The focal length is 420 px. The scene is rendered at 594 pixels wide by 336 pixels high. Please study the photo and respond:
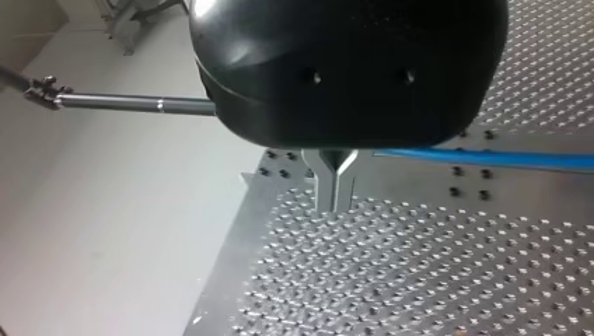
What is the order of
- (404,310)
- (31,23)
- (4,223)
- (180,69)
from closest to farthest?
1. (404,310)
2. (4,223)
3. (180,69)
4. (31,23)

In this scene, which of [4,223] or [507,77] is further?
[4,223]

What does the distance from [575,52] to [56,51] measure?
2.54 m

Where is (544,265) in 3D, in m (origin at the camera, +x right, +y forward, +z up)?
(0.232, 0.410, -0.081)

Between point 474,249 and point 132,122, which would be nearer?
point 474,249

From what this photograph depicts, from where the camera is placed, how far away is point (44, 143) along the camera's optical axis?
189.8cm

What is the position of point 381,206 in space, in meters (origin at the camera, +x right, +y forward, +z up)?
(0.093, 0.494, -0.029)

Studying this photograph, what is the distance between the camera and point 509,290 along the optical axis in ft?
1.32

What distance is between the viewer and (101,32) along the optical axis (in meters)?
2.37

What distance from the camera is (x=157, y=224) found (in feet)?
4.76

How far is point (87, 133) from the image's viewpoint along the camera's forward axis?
1867 mm

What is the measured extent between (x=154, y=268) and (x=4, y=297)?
0.54m

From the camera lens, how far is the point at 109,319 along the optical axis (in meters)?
1.26

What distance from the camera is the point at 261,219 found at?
1.717 feet

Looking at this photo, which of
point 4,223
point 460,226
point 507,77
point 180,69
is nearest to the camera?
point 460,226

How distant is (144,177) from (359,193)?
4.212ft

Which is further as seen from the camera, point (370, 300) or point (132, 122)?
point (132, 122)

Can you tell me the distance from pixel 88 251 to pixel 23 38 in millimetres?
1549

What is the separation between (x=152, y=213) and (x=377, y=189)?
1162mm

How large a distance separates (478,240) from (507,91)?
228mm

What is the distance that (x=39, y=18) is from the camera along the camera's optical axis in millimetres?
2392

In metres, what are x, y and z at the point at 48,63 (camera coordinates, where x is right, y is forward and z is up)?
(-1.366, 2.299, 0.634)

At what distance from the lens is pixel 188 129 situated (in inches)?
68.09
